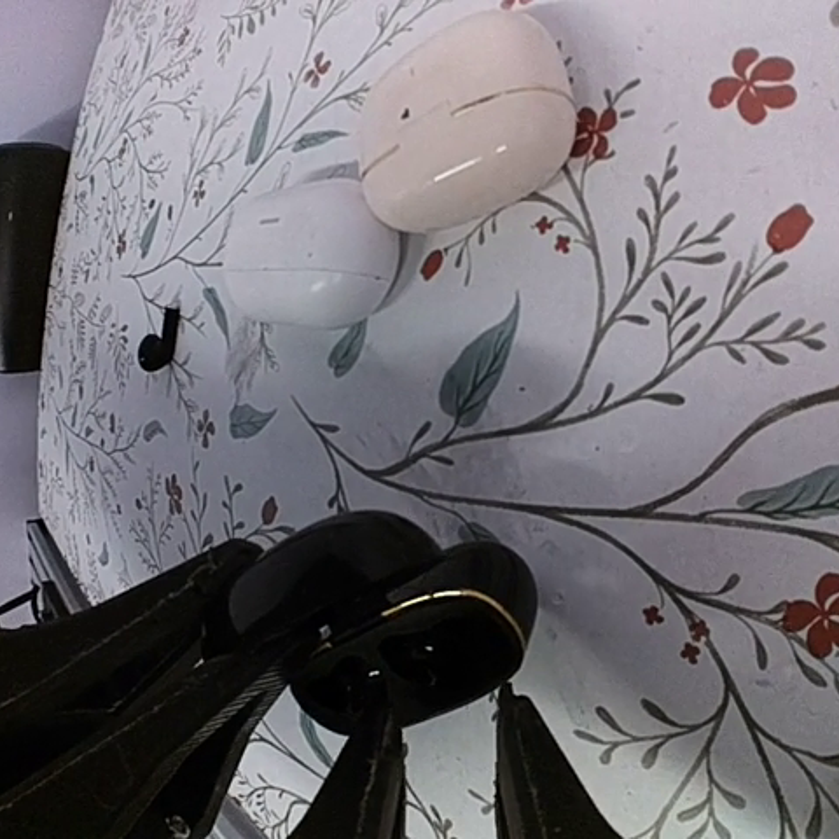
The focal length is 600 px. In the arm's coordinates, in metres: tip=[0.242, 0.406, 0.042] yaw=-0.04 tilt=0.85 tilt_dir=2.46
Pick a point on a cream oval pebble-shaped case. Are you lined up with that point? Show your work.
Cream oval pebble-shaped case: at (462, 119)
Spot straight below the gripper: (555, 661)
Offset right in the image: about -0.001 m
Offset up in the image: about 0.110 m
Image right, in the arm's axes = (cos(yaw), sin(yaw)) = (cos(-0.04), sin(-0.04)) = (0.999, -0.040)
Image up, in the arm's axes = (-sin(yaw), cos(yaw)) = (0.040, 0.999)
Move = offset right * image right + offset up * image up = -0.001 * (0.999, -0.040) + 0.110 * (0.040, 0.999) = (0.003, 0.110) m
Goal = tip + move = (0.242, 0.406) + (0.003, 0.110) = (0.245, 0.516) m
Distance to move = sqrt(0.003^2 + 0.110^2) = 0.110 m
Lined up (within 0.02 m)? 0.110 >= 0.02, so no
